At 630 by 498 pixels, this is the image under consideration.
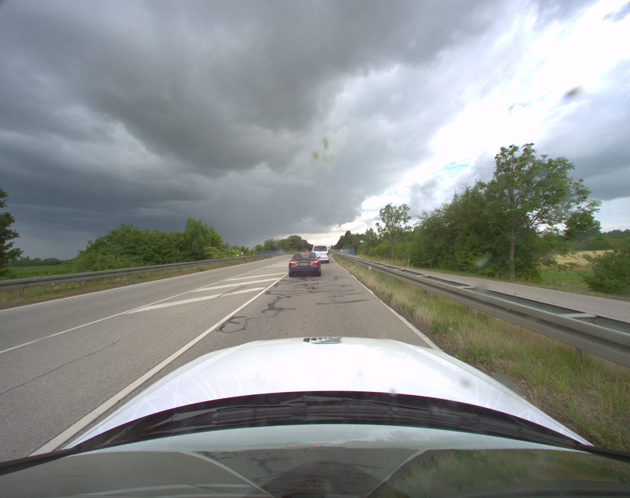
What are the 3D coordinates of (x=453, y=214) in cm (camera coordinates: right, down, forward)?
(819, -202, 1442)

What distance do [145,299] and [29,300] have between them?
11.5 feet

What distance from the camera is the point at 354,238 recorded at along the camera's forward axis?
79.0 meters

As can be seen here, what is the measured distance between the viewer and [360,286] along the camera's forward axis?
9456 millimetres

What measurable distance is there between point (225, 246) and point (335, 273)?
82.3 ft

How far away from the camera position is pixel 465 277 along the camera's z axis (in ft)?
37.0

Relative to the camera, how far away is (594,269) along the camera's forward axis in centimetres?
758

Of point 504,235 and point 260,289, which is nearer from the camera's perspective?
point 260,289

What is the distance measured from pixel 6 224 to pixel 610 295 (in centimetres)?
2859

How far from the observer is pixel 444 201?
1515 centimetres

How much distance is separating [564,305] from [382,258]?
939 inches

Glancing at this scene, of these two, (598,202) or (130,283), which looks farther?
(130,283)

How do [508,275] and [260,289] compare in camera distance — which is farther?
[508,275]

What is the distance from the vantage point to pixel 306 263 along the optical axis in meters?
12.6

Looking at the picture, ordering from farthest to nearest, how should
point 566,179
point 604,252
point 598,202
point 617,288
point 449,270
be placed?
point 449,270 > point 566,179 > point 598,202 > point 604,252 > point 617,288

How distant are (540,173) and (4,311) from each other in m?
18.1

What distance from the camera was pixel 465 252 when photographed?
1354 centimetres

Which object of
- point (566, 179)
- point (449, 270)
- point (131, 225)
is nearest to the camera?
point (566, 179)

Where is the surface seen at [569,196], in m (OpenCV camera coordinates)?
(9.74, -1.95, 9.16)

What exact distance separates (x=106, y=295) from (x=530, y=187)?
57.2ft

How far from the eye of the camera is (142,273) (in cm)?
1310

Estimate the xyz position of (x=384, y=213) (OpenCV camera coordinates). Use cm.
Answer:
(750, -390, 2715)

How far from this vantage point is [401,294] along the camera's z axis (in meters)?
6.62
